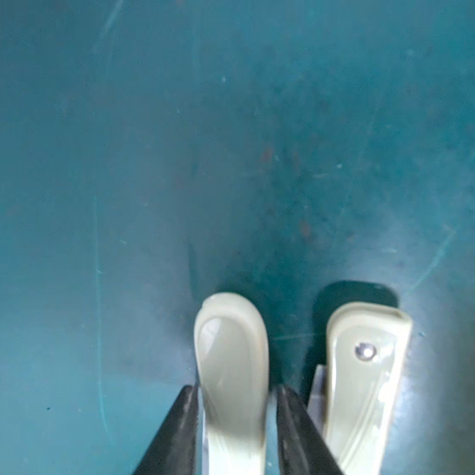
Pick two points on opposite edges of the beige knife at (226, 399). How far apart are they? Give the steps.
True size ~ 2.2 cm
Edges: (198, 400), (267, 398)
Size in the image = sqrt((267 - 198)**2 + (400 - 398)**2) = 69 px
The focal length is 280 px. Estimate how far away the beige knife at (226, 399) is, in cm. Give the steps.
Depth = focal length * true size / size in the image = 280 * 2.2 / 69 = 8.9 cm
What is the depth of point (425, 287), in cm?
8.0
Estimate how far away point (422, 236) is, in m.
0.077
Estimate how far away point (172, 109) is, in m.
0.080
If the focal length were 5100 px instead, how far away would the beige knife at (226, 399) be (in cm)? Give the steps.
Depth = focal length * true size / size in the image = 5100 * 2.2 / 69 = 162.6 cm
